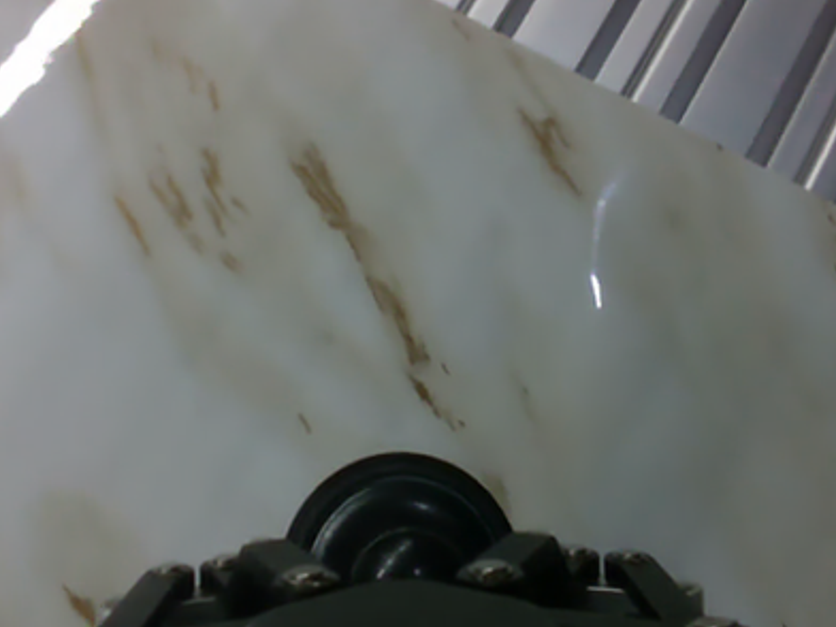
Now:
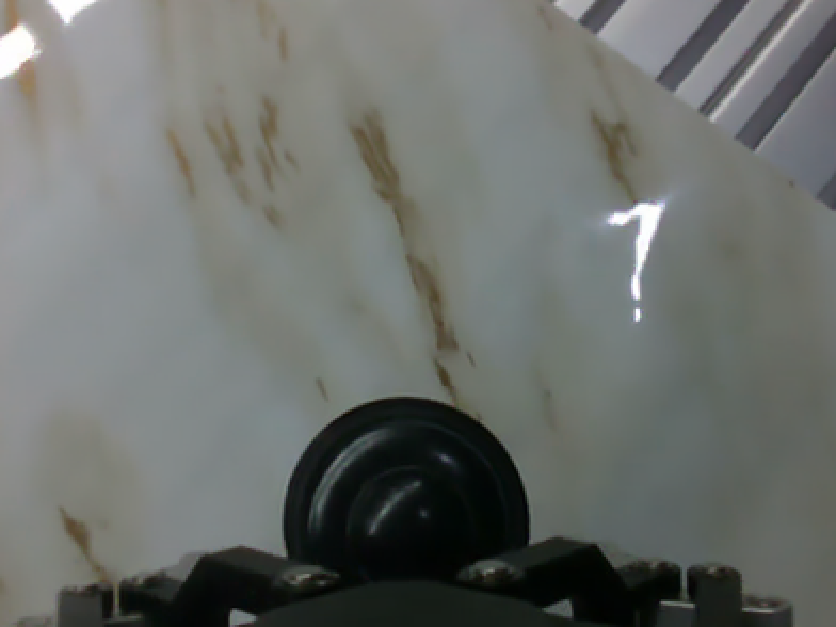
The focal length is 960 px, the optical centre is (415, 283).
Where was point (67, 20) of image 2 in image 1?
[1, 111]
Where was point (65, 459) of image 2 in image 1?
[65, 535]
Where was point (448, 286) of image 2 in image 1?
[412, 302]
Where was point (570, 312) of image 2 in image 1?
[532, 306]
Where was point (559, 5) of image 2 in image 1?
[472, 16]
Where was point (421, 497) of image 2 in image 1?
moved
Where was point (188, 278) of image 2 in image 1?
[158, 337]
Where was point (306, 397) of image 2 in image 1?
[289, 434]
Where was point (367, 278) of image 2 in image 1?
[332, 307]
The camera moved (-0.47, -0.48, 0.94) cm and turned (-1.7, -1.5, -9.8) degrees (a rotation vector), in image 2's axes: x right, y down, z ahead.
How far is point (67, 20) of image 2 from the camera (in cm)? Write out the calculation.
Match in image 1: (1, 111)
Lens distortion: small
With the camera's turn undone = (1, 111) rotated by (1.7, 1.5, 9.8) degrees = (65, 18)
Parallax in x = 65 - 67 = -2 px, too small to triangulate
Estimated depth: about 38.6 cm
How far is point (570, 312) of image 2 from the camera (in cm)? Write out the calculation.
Match in image 1: (532, 306)
Lens distortion: small
With the camera's turn undone = (532, 306) rotated by (1.7, 1.5, 9.8) degrees = (554, 299)
Parallax in x = 554 - 570 = -16 px
Pixels from centre = 554 - 415 = 139 px
Depth = (focal length * move right - pixels from centre * move ahead) / parallax = (960 * (-0.47) - 139 * 0.94) / (-16) = (-451.2 - 130.66) / (-16) = -581.86 / (-16) = 36.4 cm
